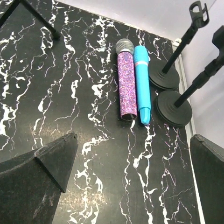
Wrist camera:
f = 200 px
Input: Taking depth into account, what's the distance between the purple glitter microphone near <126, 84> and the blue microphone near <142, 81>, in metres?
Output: 0.047 metres
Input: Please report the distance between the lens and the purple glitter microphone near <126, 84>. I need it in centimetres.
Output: 48.3 centimetres
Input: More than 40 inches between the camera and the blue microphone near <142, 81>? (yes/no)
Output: No
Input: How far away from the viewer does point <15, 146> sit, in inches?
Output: 15.0 inches
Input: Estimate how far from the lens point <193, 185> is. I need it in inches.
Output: 17.0 inches
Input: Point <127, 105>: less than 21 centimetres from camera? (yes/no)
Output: No
